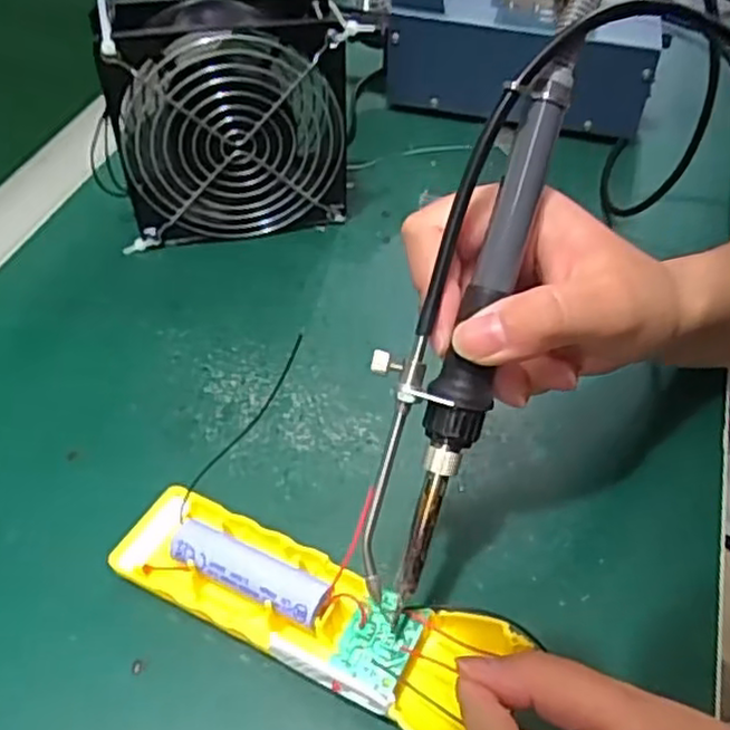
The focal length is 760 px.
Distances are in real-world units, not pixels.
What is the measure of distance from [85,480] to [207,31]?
0.21m

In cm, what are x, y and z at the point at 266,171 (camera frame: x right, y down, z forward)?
(-5.4, -10.6, 43.6)

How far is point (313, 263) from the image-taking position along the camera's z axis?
0.45 meters

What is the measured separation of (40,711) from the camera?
0.923 ft

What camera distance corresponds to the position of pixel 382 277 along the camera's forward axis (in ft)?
1.48

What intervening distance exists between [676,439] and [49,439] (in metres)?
0.30

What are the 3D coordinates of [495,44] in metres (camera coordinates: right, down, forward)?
(0.086, -0.210, 0.510)

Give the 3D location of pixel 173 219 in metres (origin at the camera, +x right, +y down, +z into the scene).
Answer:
(-0.106, -0.081, 0.444)

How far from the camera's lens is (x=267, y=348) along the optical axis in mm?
407

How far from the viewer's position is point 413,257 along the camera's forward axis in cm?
25.4

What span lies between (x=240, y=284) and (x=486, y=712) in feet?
0.92

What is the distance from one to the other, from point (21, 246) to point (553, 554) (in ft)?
1.13

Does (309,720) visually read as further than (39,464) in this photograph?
No

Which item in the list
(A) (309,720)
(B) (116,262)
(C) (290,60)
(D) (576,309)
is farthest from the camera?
(B) (116,262)

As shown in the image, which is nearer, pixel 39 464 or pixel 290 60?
pixel 39 464

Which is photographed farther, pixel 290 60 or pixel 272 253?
pixel 272 253

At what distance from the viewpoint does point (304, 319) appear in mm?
423

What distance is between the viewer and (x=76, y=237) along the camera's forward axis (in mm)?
464

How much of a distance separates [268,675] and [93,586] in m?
0.09

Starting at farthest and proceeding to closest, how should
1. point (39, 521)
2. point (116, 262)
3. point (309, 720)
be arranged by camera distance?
point (116, 262)
point (39, 521)
point (309, 720)

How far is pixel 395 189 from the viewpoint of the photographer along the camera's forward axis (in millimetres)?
499

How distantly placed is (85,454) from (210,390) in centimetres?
6.5

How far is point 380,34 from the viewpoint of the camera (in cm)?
53.5
